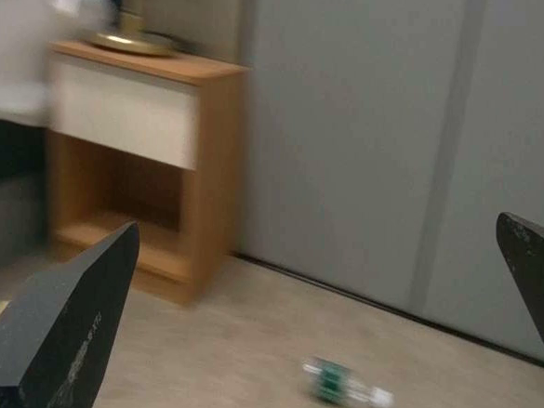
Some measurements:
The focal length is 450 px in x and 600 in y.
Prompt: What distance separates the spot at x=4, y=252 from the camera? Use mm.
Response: 1202 millimeters

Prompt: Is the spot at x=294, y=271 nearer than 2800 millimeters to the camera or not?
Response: Yes

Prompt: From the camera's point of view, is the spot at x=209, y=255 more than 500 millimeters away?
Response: Yes

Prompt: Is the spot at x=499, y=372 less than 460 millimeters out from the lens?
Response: No

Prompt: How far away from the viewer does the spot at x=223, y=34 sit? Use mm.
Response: 1105 millimeters

